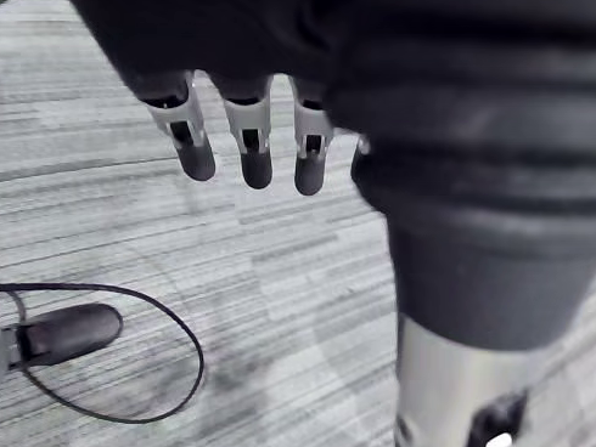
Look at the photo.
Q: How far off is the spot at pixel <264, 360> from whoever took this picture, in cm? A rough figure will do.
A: 56 centimetres
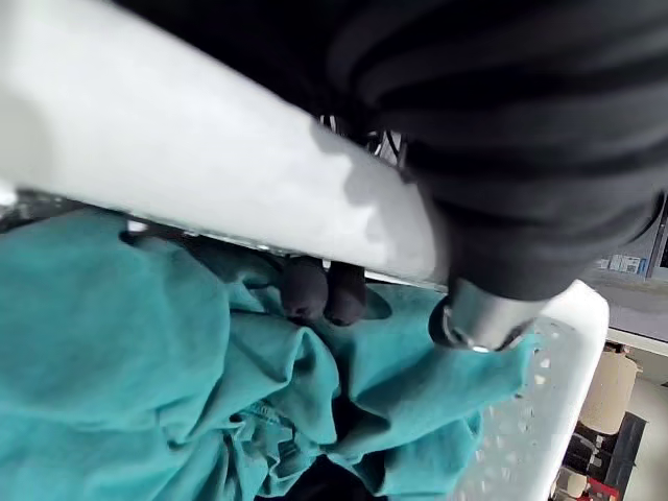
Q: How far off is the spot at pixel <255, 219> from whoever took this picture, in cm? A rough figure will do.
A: 6 centimetres
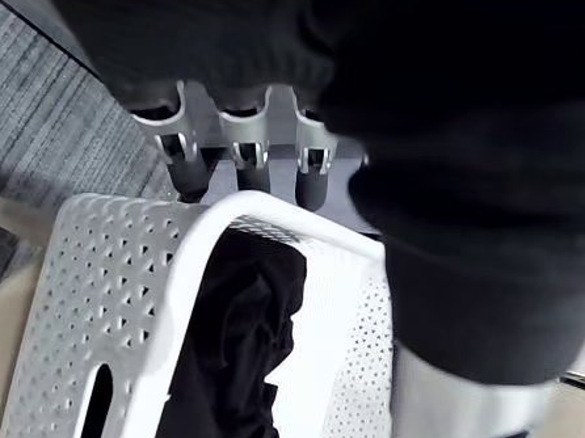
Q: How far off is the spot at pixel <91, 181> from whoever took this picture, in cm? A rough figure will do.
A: 63 centimetres
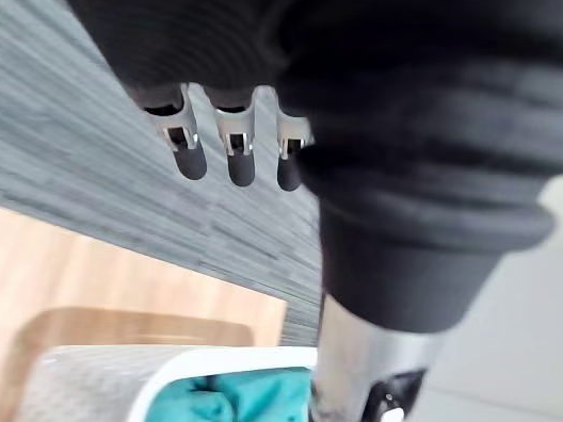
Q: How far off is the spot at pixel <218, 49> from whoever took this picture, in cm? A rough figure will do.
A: 7 centimetres
